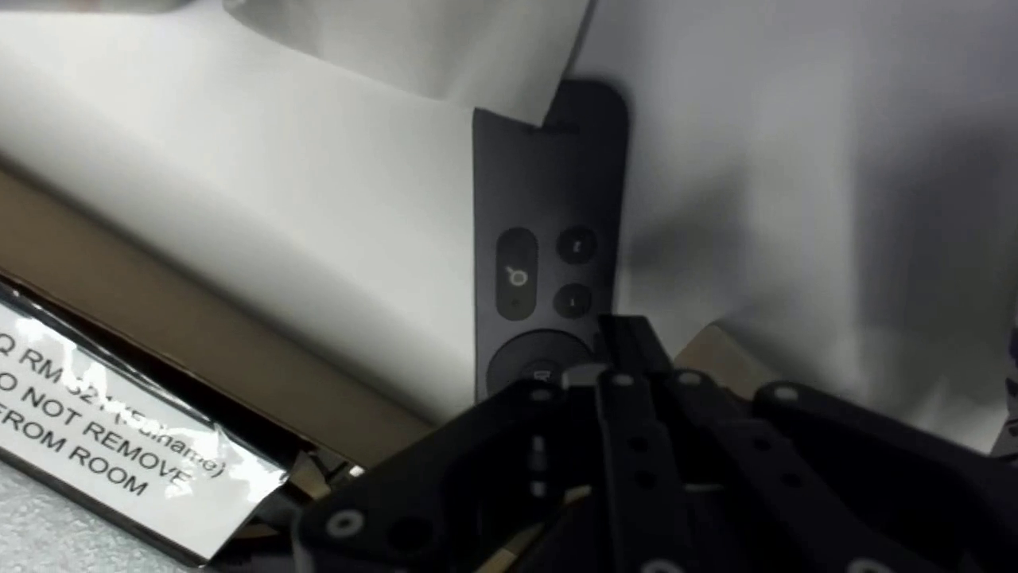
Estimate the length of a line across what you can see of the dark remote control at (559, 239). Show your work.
Real size ≈ 4.5 cm
Edges: (474, 240), (616, 239)
Apparent size = √((616 - 474)² + (240 - 239)²) = 142 px
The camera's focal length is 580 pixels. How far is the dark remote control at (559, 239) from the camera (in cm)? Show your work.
Distance from the camera = focal length × real size / apparent size = 580 × 4.5 / 142 = 18.4 cm
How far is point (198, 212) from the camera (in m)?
0.17
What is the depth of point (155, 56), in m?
0.15
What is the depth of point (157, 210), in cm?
17.3
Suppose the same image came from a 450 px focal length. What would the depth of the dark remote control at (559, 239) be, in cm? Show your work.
Distance from the camera = focal length × real size / apparent size = 450 × 4.5 / 142 = 14.3 cm
